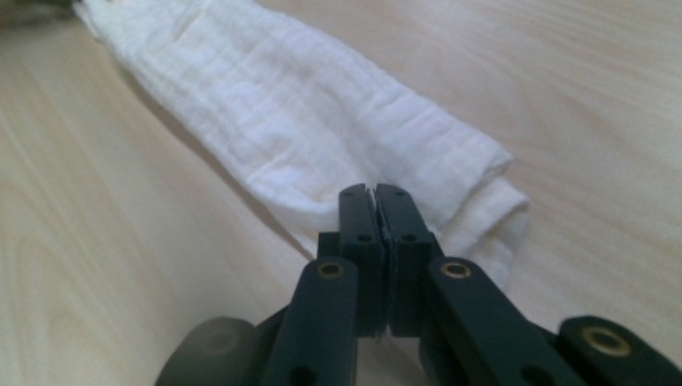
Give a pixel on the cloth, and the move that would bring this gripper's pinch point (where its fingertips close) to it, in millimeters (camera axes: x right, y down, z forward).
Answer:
[308,121], offset (-21, -32, 15)

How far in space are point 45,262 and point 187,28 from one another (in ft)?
0.42

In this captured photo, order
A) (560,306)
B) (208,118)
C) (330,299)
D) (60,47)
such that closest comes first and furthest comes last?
1. (330,299)
2. (560,306)
3. (208,118)
4. (60,47)

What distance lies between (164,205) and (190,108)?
0.144 ft

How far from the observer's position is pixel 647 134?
11.8cm

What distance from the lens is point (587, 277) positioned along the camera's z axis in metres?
0.10

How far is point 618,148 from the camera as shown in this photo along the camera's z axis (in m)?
0.12

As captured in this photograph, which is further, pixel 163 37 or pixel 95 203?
pixel 163 37

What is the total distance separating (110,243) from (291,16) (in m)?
0.14

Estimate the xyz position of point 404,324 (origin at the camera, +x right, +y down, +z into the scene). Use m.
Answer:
(0.014, 0.028, 0.074)

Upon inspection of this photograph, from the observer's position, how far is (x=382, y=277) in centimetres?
7.5

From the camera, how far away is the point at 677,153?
4.47 inches

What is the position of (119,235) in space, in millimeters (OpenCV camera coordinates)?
(-86, 17, 135)

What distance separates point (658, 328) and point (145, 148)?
191mm

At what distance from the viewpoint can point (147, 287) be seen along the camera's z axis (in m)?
0.12

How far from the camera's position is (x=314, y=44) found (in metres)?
0.15

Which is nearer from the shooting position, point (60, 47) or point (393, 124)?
point (393, 124)

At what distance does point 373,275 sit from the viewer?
75 mm
